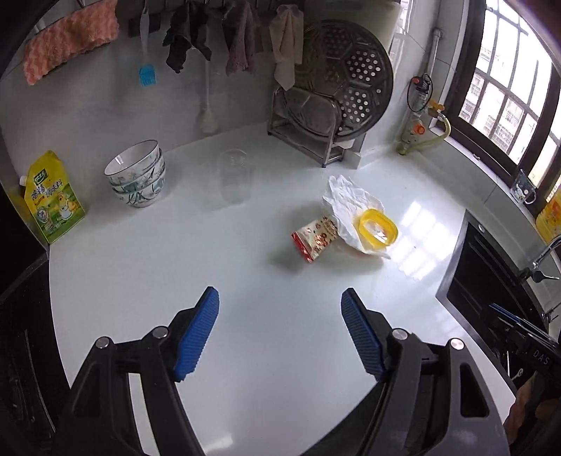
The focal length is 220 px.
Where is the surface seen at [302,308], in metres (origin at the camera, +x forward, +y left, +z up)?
(0.278, -0.030, -0.100)

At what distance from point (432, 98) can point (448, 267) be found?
1.760 ft

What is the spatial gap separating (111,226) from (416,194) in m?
0.726

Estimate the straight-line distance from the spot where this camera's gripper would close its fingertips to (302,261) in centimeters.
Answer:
19.9

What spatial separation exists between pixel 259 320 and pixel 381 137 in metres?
0.572

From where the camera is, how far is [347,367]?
0.751 ft

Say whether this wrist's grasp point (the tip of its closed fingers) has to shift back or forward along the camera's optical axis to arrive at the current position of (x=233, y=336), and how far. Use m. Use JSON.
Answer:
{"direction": "forward", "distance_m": 0.112}

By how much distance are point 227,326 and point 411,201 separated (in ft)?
1.640

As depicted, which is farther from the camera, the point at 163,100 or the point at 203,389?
the point at 163,100

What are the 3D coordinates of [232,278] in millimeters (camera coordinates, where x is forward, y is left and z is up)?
(294, 68, -61)

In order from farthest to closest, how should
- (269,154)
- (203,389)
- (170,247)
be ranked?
1. (269,154)
2. (170,247)
3. (203,389)

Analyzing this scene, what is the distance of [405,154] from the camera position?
2.137ft

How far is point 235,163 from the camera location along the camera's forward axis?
18.68 inches

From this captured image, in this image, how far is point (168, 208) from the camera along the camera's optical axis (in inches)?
14.31

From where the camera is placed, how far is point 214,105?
1.406ft

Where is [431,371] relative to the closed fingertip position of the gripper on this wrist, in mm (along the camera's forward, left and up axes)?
(-73, -61, -20)

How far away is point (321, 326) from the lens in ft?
0.865

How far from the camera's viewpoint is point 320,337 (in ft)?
0.833

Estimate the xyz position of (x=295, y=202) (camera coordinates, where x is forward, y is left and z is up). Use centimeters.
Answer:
(40.9, -2.8, 6.2)

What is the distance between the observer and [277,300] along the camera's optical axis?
28.2 cm

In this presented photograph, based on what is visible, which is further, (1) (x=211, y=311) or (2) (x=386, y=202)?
(2) (x=386, y=202)

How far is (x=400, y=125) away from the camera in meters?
0.576

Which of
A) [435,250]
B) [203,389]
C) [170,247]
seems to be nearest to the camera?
[203,389]

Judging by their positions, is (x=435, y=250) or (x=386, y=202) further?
(x=386, y=202)

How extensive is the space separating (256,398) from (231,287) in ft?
0.501

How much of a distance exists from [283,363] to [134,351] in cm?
20.8

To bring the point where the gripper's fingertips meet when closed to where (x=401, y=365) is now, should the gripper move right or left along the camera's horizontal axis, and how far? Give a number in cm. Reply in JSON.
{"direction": "right", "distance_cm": 4.1}
